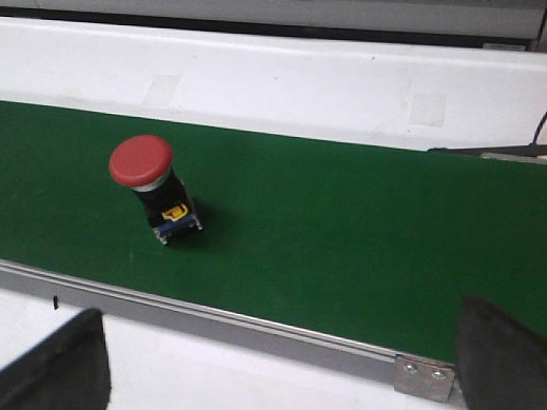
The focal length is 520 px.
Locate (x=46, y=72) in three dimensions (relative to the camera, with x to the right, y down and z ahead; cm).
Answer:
(-26.0, -15.2, 60.1)

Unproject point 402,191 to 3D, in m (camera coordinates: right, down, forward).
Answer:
(0.086, -0.009, 0.348)

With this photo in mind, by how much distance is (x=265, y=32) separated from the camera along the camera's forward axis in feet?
1.899

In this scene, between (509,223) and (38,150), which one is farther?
(38,150)

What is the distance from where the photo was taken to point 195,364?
38.2 cm

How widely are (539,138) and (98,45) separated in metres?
0.481

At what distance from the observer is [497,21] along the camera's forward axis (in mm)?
485

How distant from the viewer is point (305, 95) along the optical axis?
51.2 centimetres

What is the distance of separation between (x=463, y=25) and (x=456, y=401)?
34.6 centimetres

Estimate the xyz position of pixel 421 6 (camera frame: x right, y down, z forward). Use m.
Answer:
(0.140, -0.187, 0.491)

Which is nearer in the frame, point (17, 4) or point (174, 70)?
point (174, 70)

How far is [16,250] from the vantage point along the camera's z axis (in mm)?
380

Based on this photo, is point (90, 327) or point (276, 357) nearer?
point (90, 327)

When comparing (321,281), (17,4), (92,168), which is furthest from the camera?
(17,4)

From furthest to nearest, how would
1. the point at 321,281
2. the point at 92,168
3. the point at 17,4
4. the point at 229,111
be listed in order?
the point at 17,4
the point at 229,111
the point at 92,168
the point at 321,281

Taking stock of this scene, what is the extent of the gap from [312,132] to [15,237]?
0.863ft

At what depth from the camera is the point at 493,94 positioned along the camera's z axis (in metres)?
0.472

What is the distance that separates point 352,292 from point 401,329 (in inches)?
1.39

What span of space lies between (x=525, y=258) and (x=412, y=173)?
0.089 metres

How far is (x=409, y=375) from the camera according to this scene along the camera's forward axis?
0.305 m

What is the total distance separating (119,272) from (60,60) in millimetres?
365

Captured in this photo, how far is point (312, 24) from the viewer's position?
1.810 feet

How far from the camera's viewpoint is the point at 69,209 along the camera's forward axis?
39.1 centimetres
